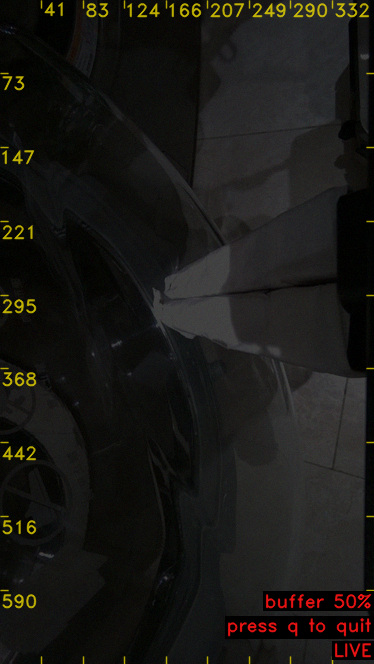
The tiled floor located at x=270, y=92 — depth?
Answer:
Approximately 70.0 centimeters
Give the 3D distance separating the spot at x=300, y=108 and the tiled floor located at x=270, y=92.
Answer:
Approximately 7.7 centimeters
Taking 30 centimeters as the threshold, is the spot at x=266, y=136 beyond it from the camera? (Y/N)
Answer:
Y
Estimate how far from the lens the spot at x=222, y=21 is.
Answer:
Approximately 73.8 centimeters
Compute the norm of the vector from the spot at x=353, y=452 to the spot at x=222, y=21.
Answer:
Approximately 95.7 centimeters
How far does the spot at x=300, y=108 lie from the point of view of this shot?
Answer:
Approximately 67.5 centimeters
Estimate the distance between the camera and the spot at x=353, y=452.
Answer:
Approximately 65.7 centimeters
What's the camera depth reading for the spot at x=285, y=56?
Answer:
Approximately 68.3 centimeters
